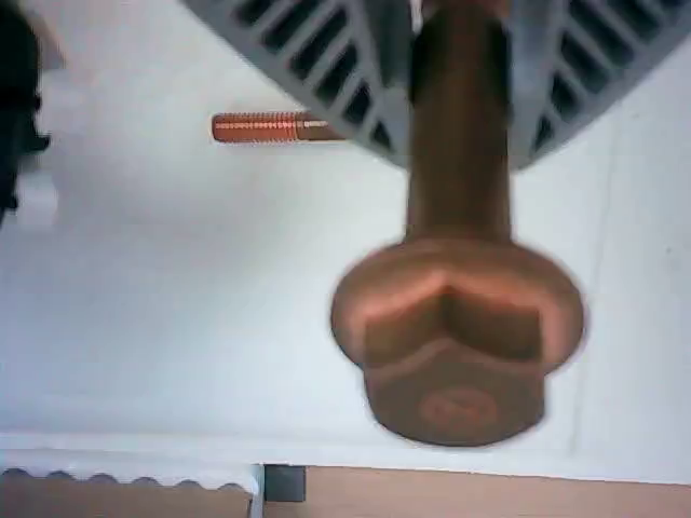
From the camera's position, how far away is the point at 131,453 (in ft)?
0.912

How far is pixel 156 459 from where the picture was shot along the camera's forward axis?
27.8 centimetres

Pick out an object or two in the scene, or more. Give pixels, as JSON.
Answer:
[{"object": "copper bolt", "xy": [459, 323]}]

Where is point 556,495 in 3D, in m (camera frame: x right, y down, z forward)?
(0.122, 0.133, 0.270)

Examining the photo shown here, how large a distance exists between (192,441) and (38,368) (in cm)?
9.9

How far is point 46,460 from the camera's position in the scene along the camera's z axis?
0.277m

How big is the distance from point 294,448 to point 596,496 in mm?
167

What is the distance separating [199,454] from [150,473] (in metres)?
0.028

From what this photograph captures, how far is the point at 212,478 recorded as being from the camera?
27.6 centimetres

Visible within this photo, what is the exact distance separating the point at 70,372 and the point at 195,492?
0.098m

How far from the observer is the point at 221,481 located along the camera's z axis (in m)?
0.275

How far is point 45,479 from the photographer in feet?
0.905

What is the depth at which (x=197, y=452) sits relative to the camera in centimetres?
27.9

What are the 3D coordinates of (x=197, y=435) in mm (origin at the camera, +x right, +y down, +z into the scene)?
(-77, 103, 278)

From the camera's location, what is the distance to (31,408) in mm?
281
